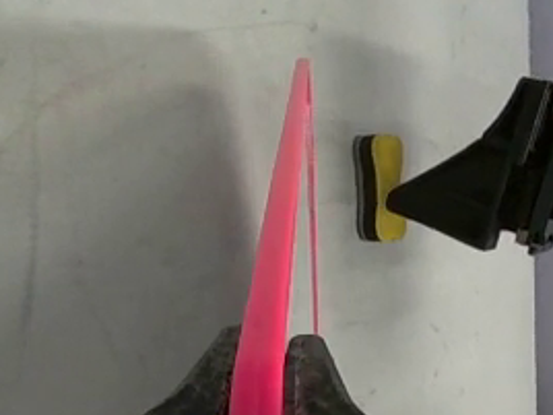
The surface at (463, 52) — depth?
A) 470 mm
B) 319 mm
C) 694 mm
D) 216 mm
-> C) 694 mm
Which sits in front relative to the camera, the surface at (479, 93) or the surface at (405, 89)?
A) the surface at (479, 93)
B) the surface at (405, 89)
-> B) the surface at (405, 89)
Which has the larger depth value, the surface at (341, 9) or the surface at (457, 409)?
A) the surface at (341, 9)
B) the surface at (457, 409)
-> B) the surface at (457, 409)
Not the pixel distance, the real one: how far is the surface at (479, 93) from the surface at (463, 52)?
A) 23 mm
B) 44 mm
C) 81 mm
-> B) 44 mm
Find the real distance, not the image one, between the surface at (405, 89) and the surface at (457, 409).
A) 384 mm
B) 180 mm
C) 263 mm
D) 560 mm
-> C) 263 mm
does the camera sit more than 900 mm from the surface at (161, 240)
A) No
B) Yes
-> A) No
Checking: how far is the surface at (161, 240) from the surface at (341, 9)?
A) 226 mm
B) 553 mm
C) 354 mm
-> A) 226 mm
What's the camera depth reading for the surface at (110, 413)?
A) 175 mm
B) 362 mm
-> B) 362 mm
